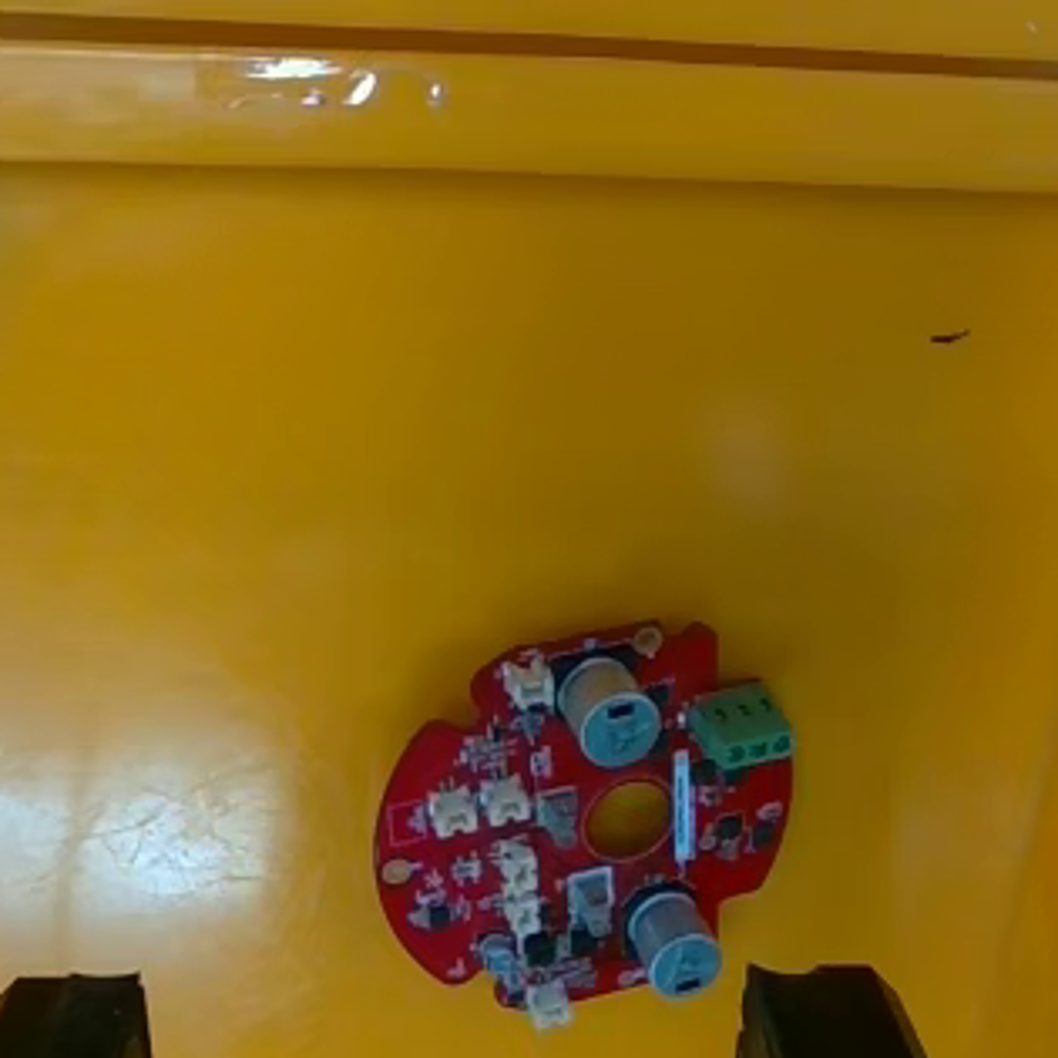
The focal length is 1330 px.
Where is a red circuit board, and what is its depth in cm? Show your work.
Position in the image: (461, 844)
Opposite edges: (411, 949), (704, 714)
Apparent size = √((704 - 411)² + (949 - 714)²) = 376 px
True size ≈ 7.9 cm
Distance from the camera = focal length · true size / apparent size = 1330 · 7.9 / 376 = 27.9 cm
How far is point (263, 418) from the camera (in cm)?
24.7
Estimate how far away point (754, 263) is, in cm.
24.5
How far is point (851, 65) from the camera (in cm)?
18.4
